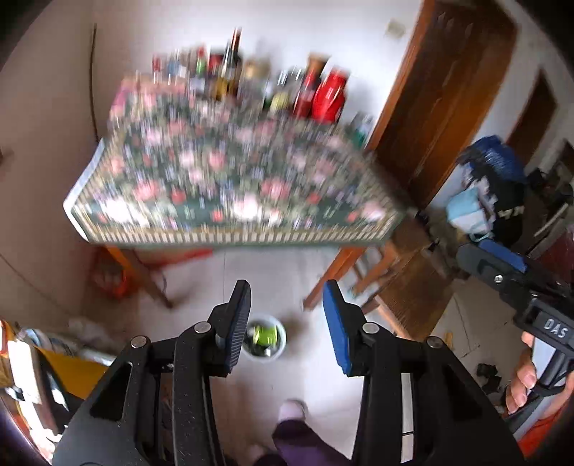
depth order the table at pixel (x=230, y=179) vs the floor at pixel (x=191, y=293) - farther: the floor
